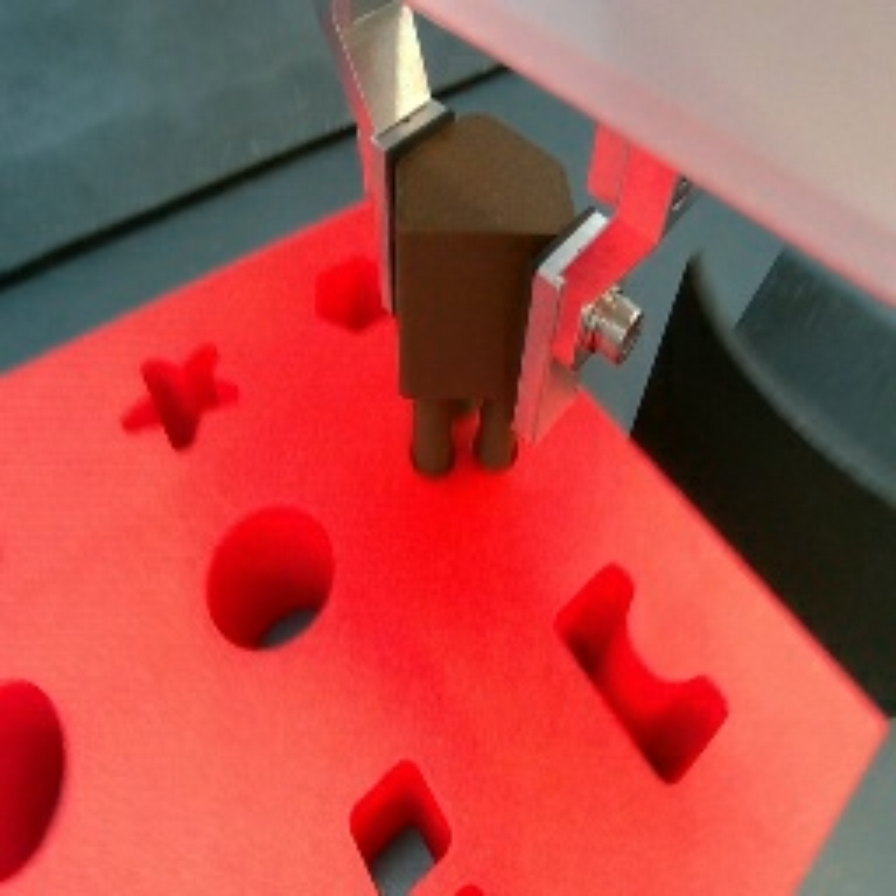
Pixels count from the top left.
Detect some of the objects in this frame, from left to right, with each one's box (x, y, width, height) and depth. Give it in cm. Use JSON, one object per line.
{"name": "red board with holes", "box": [0, 210, 886, 686], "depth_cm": 17.8}
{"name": "black curved plastic part", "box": [634, 262, 262, 452], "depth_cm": 18.6}

